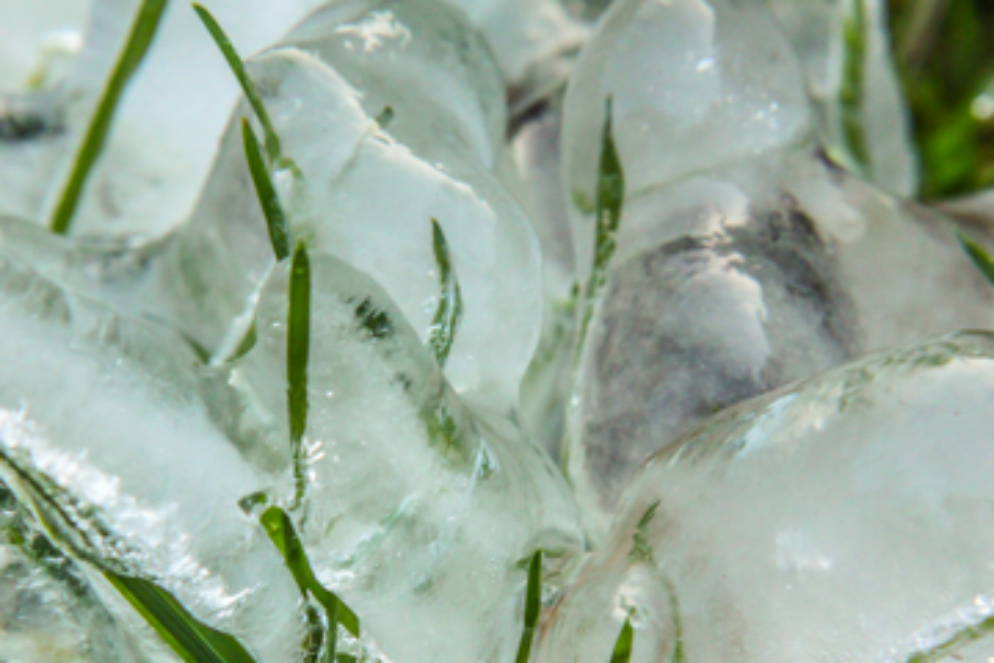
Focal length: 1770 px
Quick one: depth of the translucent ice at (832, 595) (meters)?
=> 0.109 meters
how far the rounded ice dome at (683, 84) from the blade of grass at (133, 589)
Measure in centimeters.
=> 5.9 centimeters
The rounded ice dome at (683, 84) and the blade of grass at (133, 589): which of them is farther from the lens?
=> the rounded ice dome
